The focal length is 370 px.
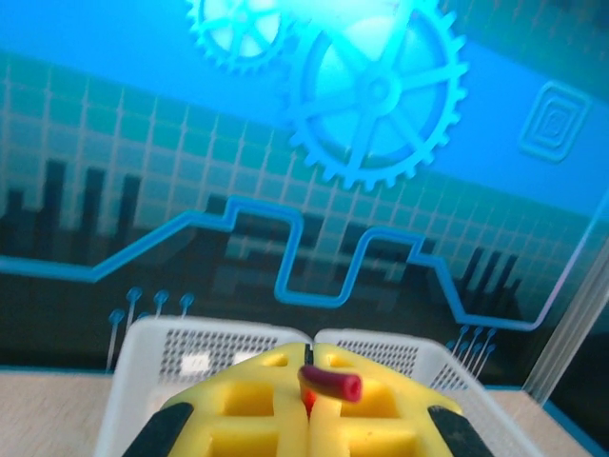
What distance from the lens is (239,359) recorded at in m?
0.56

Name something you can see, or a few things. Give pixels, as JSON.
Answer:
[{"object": "red cable", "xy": [336, 385]}]

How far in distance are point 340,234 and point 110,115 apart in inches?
13.93

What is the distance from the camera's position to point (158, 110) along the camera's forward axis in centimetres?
45.5

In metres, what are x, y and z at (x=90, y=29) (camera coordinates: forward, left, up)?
(0.408, 0.238, 0.221)

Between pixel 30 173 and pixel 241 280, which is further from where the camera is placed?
pixel 241 280

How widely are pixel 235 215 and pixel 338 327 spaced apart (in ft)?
0.90

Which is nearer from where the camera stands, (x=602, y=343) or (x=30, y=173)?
(x=30, y=173)

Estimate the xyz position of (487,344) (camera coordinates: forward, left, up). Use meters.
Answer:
(0.769, -0.383, -0.243)

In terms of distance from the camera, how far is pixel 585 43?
1.905ft

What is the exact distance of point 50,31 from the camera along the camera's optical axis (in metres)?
0.40

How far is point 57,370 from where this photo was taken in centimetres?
52.3

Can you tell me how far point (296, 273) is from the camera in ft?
1.93

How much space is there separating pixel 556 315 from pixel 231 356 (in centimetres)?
69.7

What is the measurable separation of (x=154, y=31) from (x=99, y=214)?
235mm

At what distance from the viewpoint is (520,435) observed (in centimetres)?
50.8

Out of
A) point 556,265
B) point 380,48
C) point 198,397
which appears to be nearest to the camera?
point 198,397

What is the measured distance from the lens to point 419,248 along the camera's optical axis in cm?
63.6
